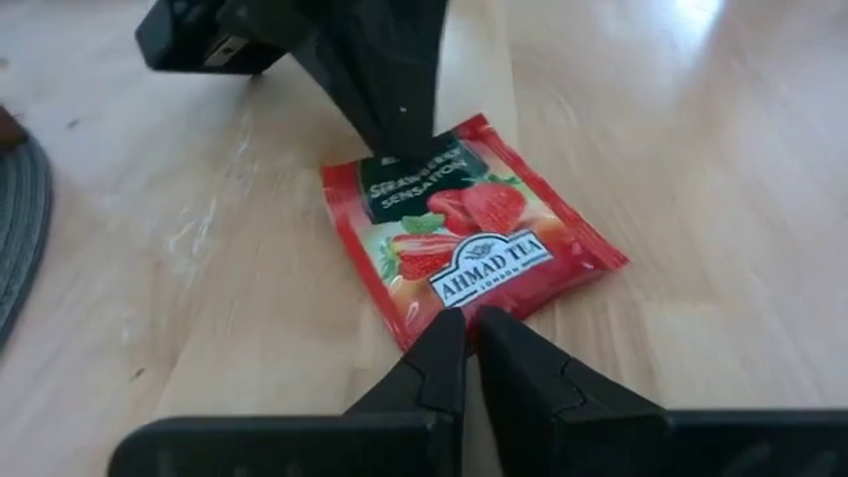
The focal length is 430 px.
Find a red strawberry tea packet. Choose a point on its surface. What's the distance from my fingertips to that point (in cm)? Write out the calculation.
Where the fingertips would meet: at (467, 318), depth ≈ 11.0 cm
Red strawberry tea packet: at (464, 233), depth ≈ 10.9 cm
Ahead = object depth - fingertip depth = 10.9 - 11.0 = -0.1 cm
Right of the fingertips ≈ -0.1 cm
Down from the fingertips ≈ -2.1 cm
Total distance = √(ahead² + right² + down²) = √((-0.1)² + (-0.1)² + (-2.1)²) = 2.1 cm
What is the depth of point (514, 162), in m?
0.12
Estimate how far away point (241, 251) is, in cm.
11.6
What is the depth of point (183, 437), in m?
0.04
